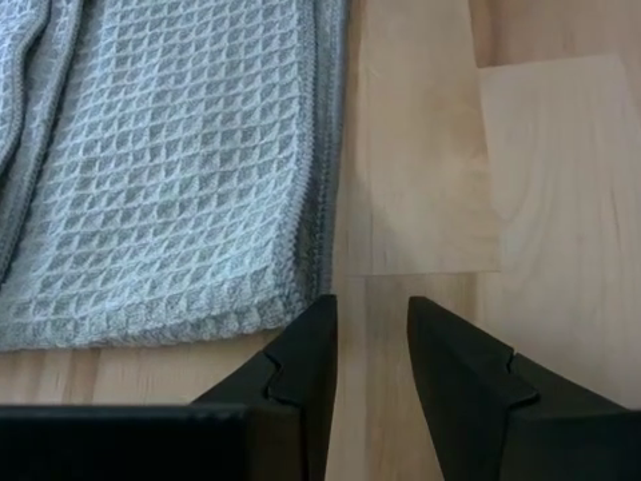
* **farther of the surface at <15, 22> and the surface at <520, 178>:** the surface at <15, 22>
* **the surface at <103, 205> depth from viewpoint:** 14.8 cm
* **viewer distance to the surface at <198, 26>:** 17.4 cm
